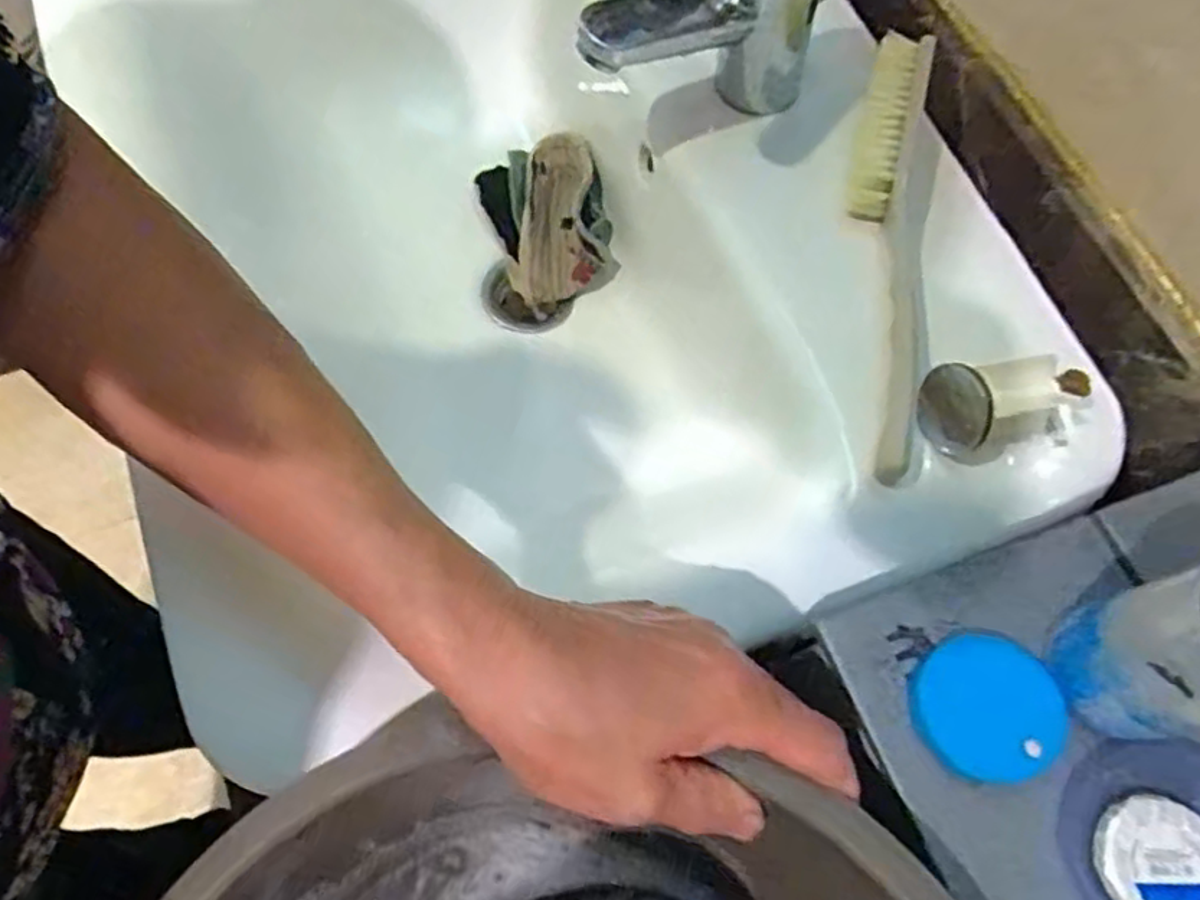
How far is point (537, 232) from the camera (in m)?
0.534
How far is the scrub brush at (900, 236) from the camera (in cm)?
38.8
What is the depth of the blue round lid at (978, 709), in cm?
29.2
